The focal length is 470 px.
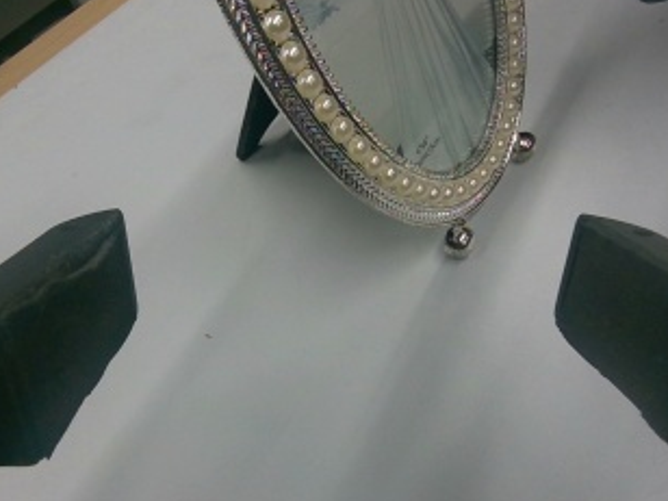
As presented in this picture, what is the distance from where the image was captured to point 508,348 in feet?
0.523

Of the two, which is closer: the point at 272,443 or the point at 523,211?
the point at 272,443

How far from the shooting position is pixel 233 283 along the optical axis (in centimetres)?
19.5

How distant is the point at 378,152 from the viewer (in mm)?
142

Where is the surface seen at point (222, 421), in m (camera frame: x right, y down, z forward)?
(-0.039, 0.059, 0.161)

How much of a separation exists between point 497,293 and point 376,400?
5.8cm

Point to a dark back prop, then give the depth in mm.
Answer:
(254, 116), 227 mm

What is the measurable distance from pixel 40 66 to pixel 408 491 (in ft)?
1.346

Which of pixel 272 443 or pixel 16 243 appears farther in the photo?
pixel 16 243

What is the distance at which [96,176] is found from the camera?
25.4 cm

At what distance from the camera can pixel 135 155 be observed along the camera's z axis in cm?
25.9

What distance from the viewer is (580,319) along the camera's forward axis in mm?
89

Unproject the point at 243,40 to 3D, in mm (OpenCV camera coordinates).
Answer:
(-23, -52, 116)

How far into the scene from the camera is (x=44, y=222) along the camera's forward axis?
239mm

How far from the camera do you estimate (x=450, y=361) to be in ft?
0.526

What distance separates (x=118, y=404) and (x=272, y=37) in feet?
0.455

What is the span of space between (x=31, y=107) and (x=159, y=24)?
0.110 meters

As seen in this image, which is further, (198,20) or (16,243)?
(198,20)
